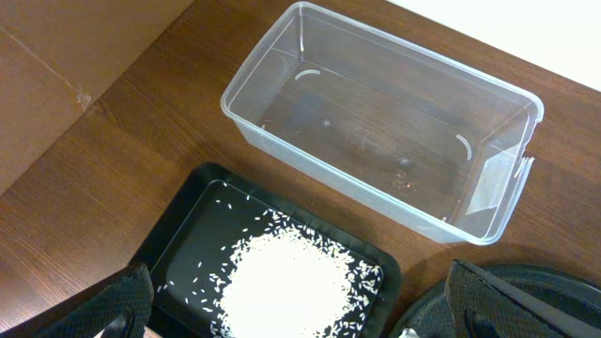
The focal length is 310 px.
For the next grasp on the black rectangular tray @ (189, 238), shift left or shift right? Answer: left
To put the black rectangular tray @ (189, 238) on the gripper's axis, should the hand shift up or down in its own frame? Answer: down
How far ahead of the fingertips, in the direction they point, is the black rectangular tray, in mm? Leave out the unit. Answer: 235
